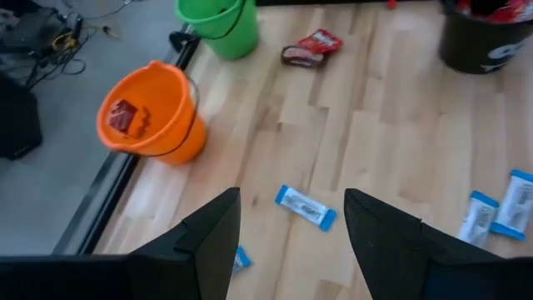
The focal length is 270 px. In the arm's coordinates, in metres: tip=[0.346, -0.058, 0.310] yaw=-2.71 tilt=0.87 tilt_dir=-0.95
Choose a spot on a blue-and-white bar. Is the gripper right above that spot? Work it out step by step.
Blue-and-white bar: at (306, 207)
Going straight down, the gripper lands at: (327, 271)
Offset right in the image ≈ -0.023 m
Offset up in the image ≈ 0.090 m
Image right, in the arm's axes = (cos(yaw), sin(yaw)) = (cos(-2.71), sin(-2.71)) = (-0.908, -0.418)
Image up, in the arm's axes = (-sin(yaw), cos(yaw)) = (0.418, -0.908)
Move = offset right × image right + offset up × image up = -0.023 × (-0.908, -0.418) + 0.090 × (0.418, -0.908) = (0.059, -0.072) m
New position = tip + move = (0.346, -0.058) + (0.059, -0.072) = (0.405, -0.130) m
Length of the move = √(0.059² + (-0.072)²) = 0.093 m
Lined up (within 0.02 m)? 0.093 ≥ 0.02, so no
